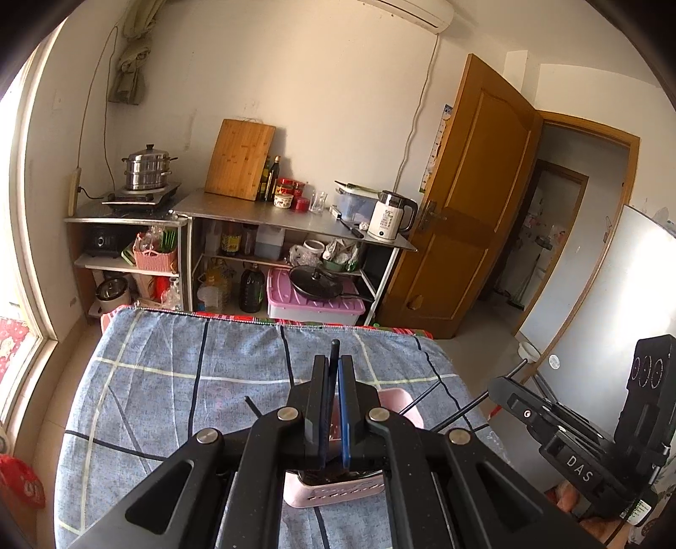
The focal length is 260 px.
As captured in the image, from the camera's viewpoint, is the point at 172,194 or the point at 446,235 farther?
the point at 446,235

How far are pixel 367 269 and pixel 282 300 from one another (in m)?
0.608

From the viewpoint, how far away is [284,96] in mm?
1115

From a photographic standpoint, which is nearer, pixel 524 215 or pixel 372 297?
pixel 372 297

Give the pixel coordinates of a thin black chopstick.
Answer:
[335,353]

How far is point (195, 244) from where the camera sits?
1.130 meters

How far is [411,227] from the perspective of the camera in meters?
1.254

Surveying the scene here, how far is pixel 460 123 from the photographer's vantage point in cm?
104.4

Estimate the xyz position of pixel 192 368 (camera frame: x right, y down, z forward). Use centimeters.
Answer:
(-24.5, 12.6, 38.9)

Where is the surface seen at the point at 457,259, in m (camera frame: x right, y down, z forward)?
(0.803, -0.237, 1.555)

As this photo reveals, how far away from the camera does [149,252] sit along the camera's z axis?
3.155ft

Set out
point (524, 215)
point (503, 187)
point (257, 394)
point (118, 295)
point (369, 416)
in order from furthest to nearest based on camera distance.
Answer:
point (524, 215) > point (503, 187) > point (118, 295) > point (257, 394) > point (369, 416)

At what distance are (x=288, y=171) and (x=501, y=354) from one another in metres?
2.359

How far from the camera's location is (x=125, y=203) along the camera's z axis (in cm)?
81.4

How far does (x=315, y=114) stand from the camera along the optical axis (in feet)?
3.986

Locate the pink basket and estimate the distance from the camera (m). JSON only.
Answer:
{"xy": [397, 401], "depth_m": 0.300}

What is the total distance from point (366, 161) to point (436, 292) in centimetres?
97.1

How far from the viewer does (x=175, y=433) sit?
0.278 meters

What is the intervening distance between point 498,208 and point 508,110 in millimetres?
679
